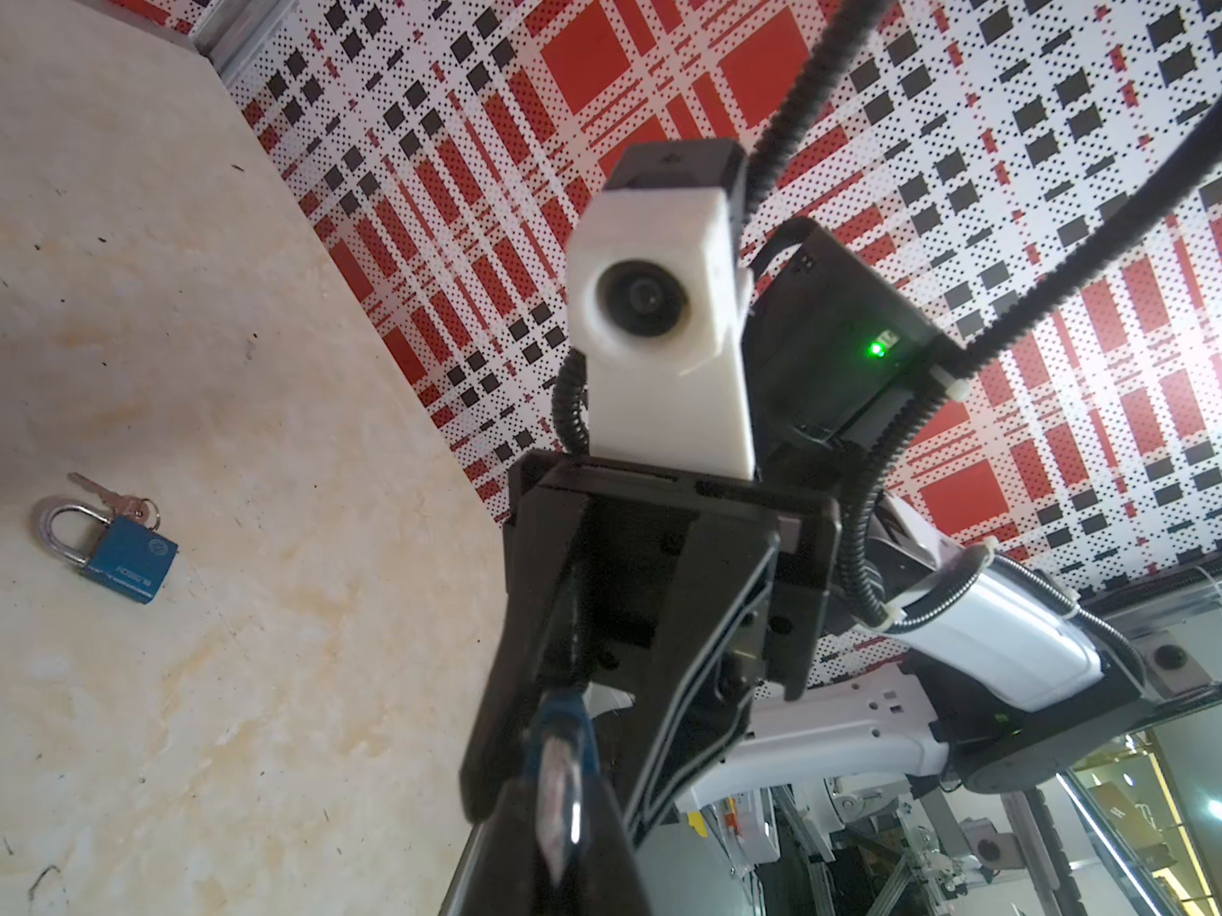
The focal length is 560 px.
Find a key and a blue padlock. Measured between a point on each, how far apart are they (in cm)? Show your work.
Key: pixel (130, 506), depth ~ 32.8 cm
Blue padlock: pixel (130, 558), depth ~ 30.4 cm
Offset in the image plane ~ 3.1 cm
Depth offset = 32.8 - 30.4 = 2.4 cm
Total distance = sqrt(offset in the image plane**2 + depth offset**2) = sqrt(3.1**2 + 2.4**2) = 3.9 cm
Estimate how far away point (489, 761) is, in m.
0.118
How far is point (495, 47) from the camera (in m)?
0.587
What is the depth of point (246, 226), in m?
0.527
